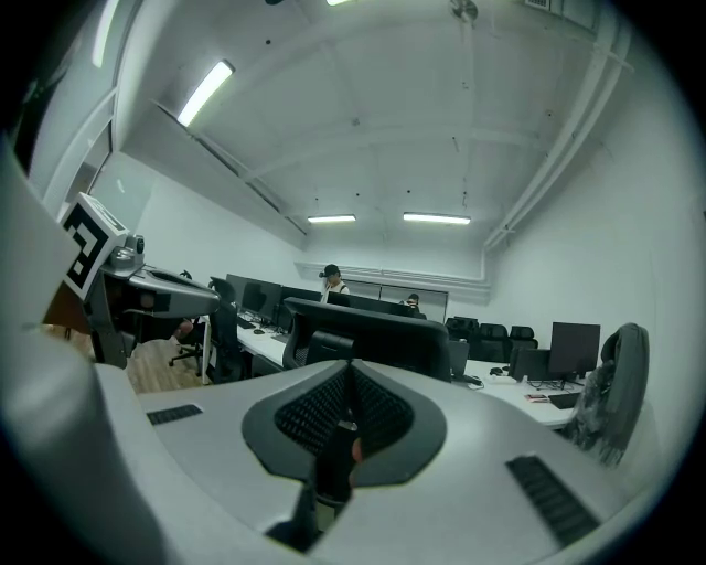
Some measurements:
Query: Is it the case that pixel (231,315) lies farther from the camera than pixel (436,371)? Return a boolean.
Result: True
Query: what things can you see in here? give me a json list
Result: ["office chairs", "desks", "computer monitors", "ceiling lights", "pipes", "people", "black and white marker", "gripper"]
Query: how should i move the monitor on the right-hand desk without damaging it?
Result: unplug it, then hold its frame, not the screen
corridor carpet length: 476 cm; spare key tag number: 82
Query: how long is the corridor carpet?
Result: the corridor carpet is 476 cm long.
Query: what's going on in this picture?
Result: it's a fisheye view over a grey gripper of a white-walled office with desks, monitors, black chairs and a couple of people in the back.
